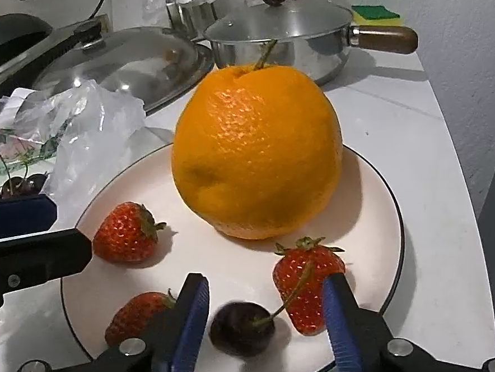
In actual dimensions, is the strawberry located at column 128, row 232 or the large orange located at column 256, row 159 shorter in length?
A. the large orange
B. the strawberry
B. the strawberry
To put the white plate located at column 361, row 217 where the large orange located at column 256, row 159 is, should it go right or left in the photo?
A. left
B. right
A. left
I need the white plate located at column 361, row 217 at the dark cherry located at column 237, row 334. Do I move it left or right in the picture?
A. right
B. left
B. left
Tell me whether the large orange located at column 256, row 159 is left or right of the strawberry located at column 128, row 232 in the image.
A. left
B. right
B. right
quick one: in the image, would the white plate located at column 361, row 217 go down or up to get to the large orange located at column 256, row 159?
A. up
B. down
A. up
